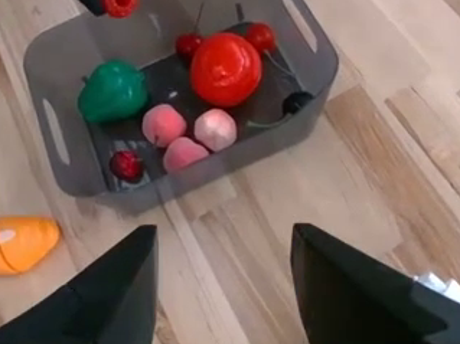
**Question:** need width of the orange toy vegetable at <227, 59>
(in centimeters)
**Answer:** 5.4

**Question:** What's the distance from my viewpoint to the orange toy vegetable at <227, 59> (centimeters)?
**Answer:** 34.7

